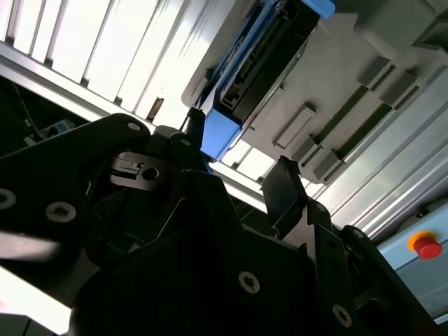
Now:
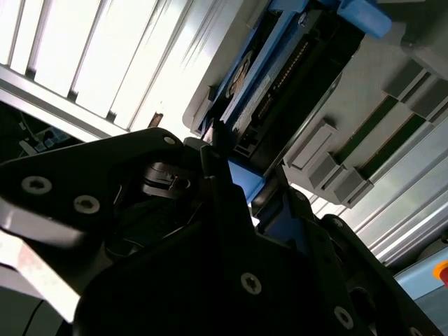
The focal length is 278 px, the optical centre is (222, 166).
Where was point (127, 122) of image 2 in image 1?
[132, 106]
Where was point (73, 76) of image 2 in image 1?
[86, 65]
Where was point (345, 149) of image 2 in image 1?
[323, 132]
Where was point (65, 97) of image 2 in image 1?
[78, 83]
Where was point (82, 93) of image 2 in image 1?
[93, 80]
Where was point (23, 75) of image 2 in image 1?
[42, 63]
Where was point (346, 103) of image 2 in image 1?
[323, 90]
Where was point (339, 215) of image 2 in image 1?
[321, 193]
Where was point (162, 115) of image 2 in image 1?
[163, 99]
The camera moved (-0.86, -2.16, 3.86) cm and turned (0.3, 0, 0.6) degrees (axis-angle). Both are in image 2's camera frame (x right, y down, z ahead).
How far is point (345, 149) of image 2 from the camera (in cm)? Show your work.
In image 1: (323, 132)
Lens distortion: small
Corrected for the turn = (323, 132) rotated by (-0.3, 0, -0.6) degrees = (323, 132)
Parallax in x = 323 - 345 = -22 px
Pixels from centre = 323 - 222 = 101 px
Depth = (focal length * move right - pixels from centre * move ahead) / parallax = (278 * (-0.86) - 101 * 3.86) / (-22) = (-239.08 - 389.86) / (-22) = -628.94 / (-22) = 28.6 cm
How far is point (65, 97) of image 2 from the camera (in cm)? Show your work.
In image 1: (78, 83)
Lens distortion: small
Corrected for the turn = (78, 83) rotated by (-0.3, 0, -0.6) degrees = (77, 86)
Parallax in x = 77 - 65 = 12 px
Pixels from centre = 77 - 222 = -145 px
Depth = (focal length * move right - pixels from centre * move ahead) / parallax = (278 * (-0.86) - (-145) * 3.86) / 12 = (-239.08 - (-559.7)) / 12 = 320.62 / 12 = 26.7 cm
